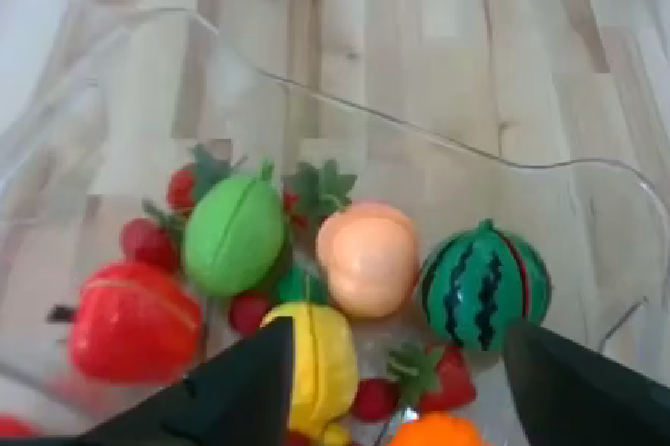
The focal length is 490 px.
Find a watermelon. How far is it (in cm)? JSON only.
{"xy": [484, 278], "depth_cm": 22.1}
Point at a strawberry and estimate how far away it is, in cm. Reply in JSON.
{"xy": [377, 393], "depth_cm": 23.5}
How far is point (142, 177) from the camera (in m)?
0.312
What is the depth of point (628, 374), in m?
0.077
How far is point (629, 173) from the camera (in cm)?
31.5
